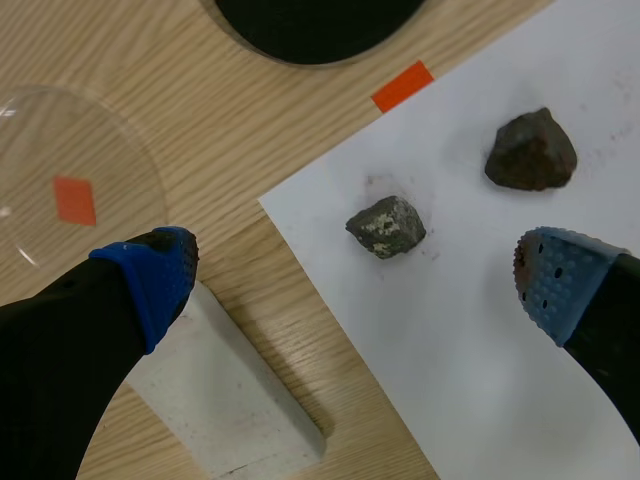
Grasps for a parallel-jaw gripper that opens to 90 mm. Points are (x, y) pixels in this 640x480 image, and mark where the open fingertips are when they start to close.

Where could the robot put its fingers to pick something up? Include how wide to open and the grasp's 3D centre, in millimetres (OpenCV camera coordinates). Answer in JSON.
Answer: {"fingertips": [[322, 217], [453, 235]], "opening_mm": 48, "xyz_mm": [23, -8, 145]}

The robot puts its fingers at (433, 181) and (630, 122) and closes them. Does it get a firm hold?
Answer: Yes

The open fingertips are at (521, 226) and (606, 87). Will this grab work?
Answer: No

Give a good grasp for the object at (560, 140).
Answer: [[499, 220], [560, 75]]

